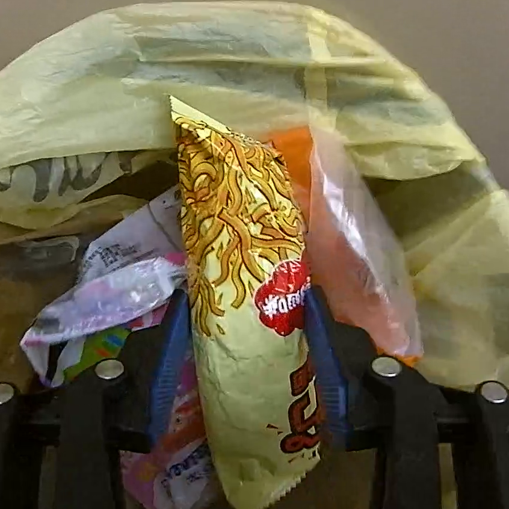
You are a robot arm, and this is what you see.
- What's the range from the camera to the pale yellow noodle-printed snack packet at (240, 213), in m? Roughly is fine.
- Approximately 0.11 m.
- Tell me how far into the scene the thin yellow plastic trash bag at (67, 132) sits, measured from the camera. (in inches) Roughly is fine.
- Approximately 4 in.
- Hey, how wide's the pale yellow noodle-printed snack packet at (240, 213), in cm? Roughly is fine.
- Approximately 3 cm.
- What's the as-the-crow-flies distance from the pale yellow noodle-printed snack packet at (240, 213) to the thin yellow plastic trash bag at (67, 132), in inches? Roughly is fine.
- Approximately 2 in.
